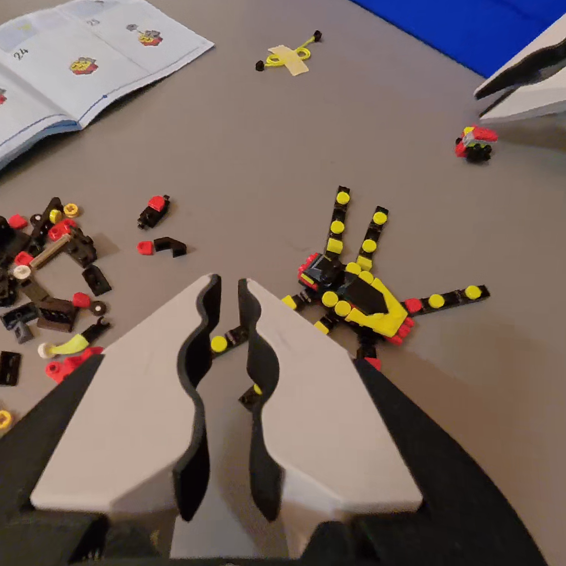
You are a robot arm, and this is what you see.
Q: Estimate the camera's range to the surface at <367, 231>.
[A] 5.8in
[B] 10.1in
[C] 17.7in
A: [B]
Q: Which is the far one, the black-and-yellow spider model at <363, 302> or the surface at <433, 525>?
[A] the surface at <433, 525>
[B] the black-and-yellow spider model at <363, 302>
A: [B]
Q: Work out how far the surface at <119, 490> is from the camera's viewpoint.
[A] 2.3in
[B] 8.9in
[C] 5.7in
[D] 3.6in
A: [A]
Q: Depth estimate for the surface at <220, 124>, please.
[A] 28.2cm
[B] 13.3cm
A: [A]
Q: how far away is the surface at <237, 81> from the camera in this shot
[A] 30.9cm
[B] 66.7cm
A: [A]
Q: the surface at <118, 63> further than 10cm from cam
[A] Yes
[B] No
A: [A]
